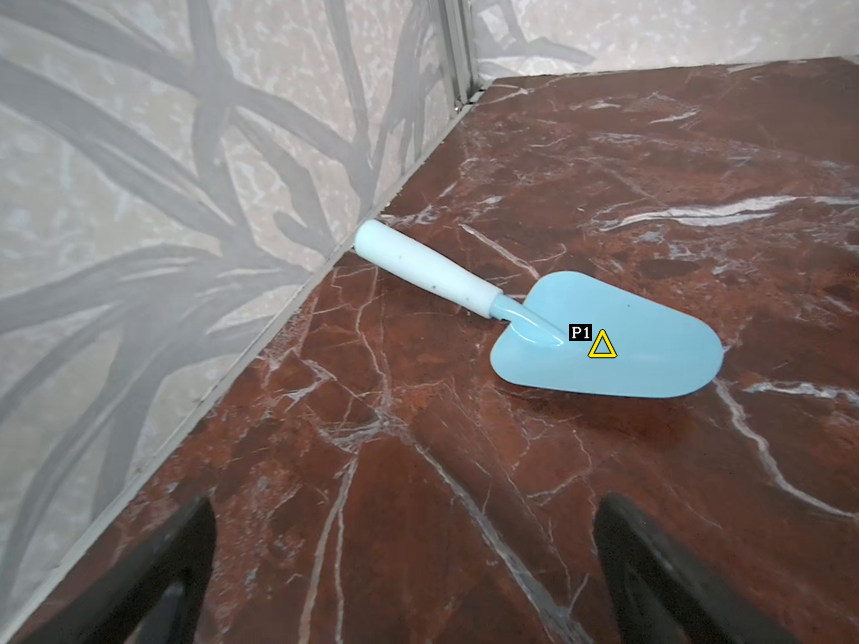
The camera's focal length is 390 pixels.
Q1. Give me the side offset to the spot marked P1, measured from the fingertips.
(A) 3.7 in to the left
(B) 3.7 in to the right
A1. (B)

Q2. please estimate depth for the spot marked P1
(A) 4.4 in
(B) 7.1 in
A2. (B)

